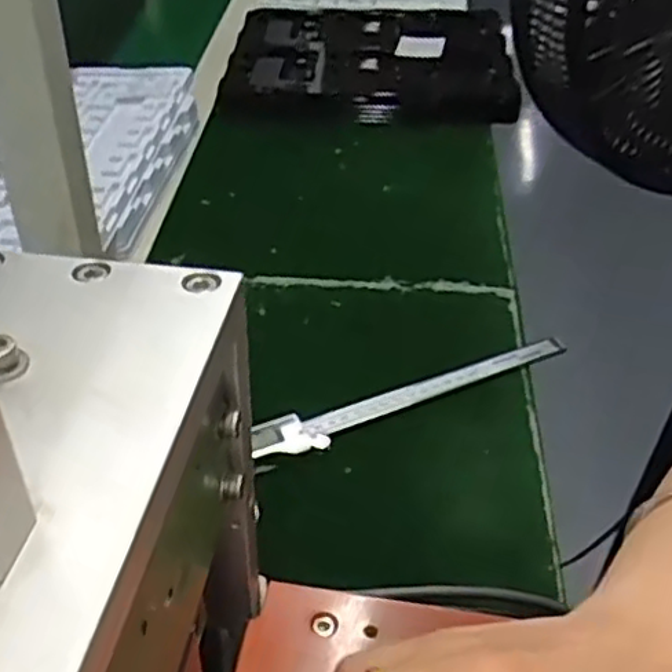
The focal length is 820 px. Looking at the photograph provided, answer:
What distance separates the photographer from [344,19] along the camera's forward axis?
107.9cm

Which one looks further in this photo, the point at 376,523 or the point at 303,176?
the point at 303,176

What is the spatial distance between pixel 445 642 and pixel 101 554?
0.398 ft

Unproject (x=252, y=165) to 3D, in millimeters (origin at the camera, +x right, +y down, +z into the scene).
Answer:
(-84, -164, 839)

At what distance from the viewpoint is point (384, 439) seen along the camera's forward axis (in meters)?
0.512

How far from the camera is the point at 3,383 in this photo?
179mm

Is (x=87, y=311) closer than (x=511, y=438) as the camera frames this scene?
Yes

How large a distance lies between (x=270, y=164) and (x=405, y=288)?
256 mm

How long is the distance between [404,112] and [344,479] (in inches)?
20.97

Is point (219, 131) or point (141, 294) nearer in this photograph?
point (141, 294)

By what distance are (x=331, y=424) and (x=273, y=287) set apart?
0.166 metres

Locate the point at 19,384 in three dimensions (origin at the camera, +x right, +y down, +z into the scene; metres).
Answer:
(-0.070, 0.011, 0.178)

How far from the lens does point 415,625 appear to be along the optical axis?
0.937ft

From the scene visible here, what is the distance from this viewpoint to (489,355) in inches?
23.32

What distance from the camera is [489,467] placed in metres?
0.501

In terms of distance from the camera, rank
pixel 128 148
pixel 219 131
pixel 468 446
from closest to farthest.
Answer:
pixel 468 446 → pixel 128 148 → pixel 219 131

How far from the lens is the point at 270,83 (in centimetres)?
91.9

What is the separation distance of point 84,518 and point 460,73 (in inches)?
34.56

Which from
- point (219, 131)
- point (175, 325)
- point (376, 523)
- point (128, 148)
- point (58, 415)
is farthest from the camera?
point (219, 131)

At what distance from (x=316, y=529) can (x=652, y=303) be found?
1.521 ft

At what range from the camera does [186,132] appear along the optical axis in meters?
0.835

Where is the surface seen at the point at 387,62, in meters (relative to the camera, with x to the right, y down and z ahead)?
(0.055, -0.300, 0.980)

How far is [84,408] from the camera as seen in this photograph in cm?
17.2
